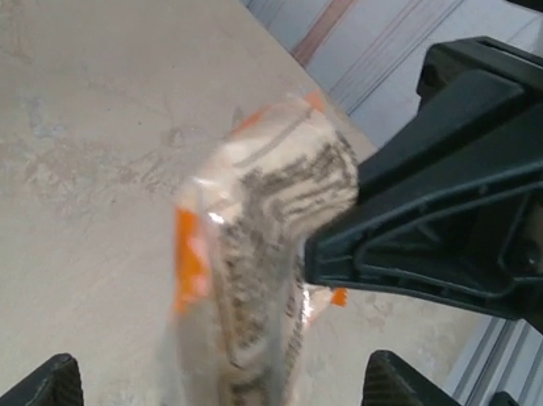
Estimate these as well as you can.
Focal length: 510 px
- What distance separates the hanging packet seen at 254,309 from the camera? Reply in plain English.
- The hanging packet seen at 254,309 has a depth from the camera of 113 millimetres.
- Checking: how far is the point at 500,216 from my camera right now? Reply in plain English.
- The distance from the camera to the point at 500,216 comes out to 152 millimetres.
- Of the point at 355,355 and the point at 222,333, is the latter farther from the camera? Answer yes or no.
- No.
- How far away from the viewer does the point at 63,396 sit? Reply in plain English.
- The point at 63,396 appears at a camera distance of 85 millimetres.
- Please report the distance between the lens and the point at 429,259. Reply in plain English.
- The range from the camera to the point at 429,259 is 153 millimetres.
